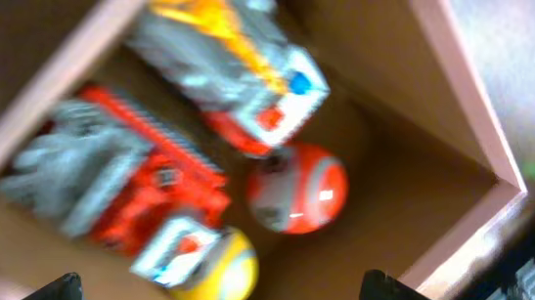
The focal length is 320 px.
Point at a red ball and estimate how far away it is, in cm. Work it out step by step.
Position in the image: (297, 191)
Endpoints: (267, 159), (330, 222)
Apparent size = √((330 - 267)² + (222 - 159)²) = 89 px
Physical size ≈ 5.3 cm
Distance from the camera = focal length · physical size / apparent size = 320 · 5.3 / 89 = 19.1 cm
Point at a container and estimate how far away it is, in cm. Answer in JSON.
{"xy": [473, 116], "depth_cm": 14.2}
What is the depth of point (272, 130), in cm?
14.6
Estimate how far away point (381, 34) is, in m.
0.147
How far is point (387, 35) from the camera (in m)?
0.145
